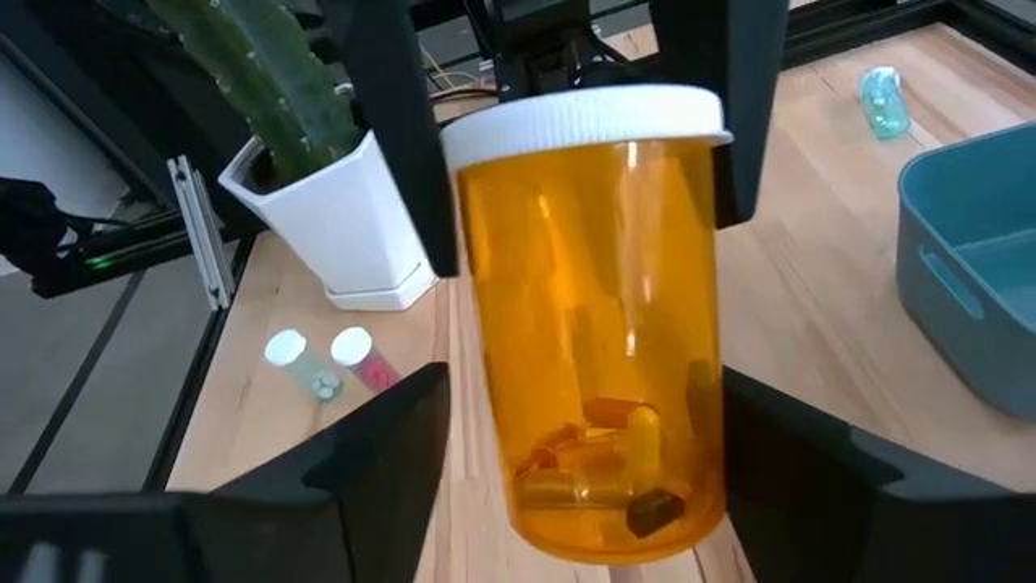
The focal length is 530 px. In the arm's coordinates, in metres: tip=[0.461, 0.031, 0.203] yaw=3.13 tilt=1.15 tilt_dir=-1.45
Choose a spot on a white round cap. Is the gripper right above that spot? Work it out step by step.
White round cap: pixel (547, 122)
Going straight down, the gripper lands at: (578, 380)
Error right in the image ≈ 0.009 m (as if seen from straight overhead; perspective puts the point's pixel left of the landing spot)
Error up in the image ≈ 0.002 m
Image right, in the arm's axes = (cos(yaw), sin(yaw)) = (cos(3.13), sin(3.13)) = (-1.000, 0.012)
Image up, in the arm's axes = (-sin(yaw), cos(yaw)) = (-0.012, -1.000)
Move = error right × image right + error up × image up = 0.009 × (-1.000, 0.012) + 0.002 × (-0.012, -1.000) = (-0.009, -0.002) m
Goal = tip + move = (0.461, 0.031) + (-0.009, -0.002) = (0.452, 0.029) m
Length of the move = √((-0.009)² + (-0.002)²) = 0.009 m
Lined up (within 0.02 m)? 0.009 < 0.02, so yes
